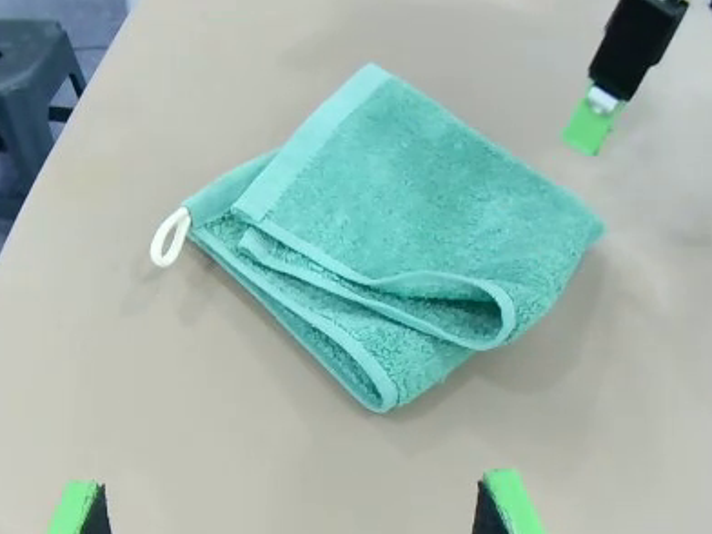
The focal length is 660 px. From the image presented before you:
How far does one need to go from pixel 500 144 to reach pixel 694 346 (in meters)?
0.19

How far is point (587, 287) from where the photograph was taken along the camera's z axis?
380mm

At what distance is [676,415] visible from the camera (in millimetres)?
335

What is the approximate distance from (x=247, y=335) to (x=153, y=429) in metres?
0.07

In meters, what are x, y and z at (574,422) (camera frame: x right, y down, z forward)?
(0.115, 0.079, 0.325)

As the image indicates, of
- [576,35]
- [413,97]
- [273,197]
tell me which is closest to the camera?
[273,197]

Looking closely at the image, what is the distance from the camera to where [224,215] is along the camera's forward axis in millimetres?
365

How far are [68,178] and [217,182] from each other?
0.10 metres

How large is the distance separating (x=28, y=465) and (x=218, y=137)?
23.5 centimetres

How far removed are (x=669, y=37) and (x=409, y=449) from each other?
0.24 meters

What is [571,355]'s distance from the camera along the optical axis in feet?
1.15

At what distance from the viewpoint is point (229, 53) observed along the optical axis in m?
0.47

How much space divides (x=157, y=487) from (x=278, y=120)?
25.2cm

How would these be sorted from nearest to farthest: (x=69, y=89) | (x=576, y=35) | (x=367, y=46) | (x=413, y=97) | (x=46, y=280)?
(x=46, y=280) < (x=413, y=97) < (x=367, y=46) < (x=576, y=35) < (x=69, y=89)

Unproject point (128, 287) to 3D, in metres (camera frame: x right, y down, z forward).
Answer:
(-0.120, 0.010, 0.335)

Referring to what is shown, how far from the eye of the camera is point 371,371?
304 millimetres

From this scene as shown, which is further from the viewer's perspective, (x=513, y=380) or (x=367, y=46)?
(x=367, y=46)

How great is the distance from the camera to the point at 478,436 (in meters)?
0.31

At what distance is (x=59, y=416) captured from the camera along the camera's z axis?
286 mm

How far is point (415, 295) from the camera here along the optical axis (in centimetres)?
32.9

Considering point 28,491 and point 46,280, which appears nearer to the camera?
point 28,491

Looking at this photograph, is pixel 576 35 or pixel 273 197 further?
pixel 576 35

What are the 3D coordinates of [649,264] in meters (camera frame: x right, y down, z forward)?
(0.191, -0.004, 0.401)
